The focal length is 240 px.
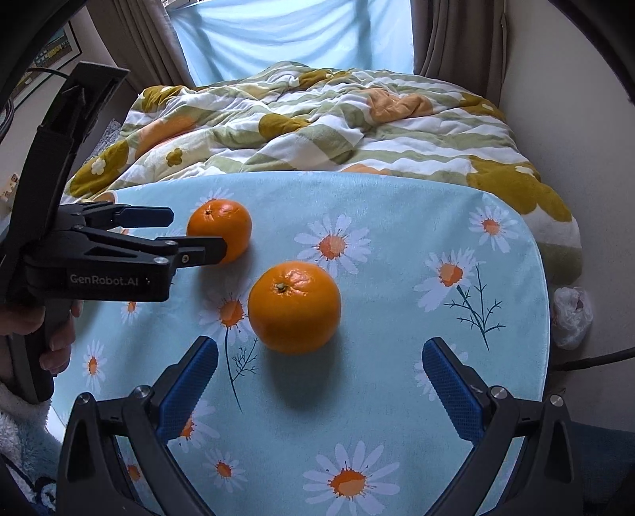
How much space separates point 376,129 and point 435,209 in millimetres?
507

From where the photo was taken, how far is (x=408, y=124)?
0.571 meters

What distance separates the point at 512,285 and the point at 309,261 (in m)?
0.173

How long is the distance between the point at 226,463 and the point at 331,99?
2.964 ft

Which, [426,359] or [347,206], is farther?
[347,206]

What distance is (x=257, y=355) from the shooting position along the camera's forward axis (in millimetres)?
165

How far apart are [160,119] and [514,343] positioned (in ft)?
3.572

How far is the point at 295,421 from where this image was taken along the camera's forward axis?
0.461 ft

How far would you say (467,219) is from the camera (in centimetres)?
19.2

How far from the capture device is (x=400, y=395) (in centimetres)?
13.9

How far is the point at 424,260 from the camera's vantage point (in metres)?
0.181

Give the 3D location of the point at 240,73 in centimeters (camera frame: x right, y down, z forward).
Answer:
(-46.5, -119.0, 105.5)

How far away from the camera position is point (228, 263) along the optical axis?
0.205 meters

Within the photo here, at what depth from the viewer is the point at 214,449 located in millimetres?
134

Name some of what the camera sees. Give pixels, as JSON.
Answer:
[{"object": "rumpled flowered quilt", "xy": [317, 118]}]

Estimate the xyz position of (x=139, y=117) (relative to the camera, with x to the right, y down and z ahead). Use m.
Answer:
(-0.816, -0.705, 0.721)

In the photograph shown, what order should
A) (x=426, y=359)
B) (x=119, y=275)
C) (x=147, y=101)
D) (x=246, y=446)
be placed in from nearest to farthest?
(x=119, y=275)
(x=426, y=359)
(x=246, y=446)
(x=147, y=101)

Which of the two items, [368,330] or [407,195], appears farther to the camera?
[407,195]
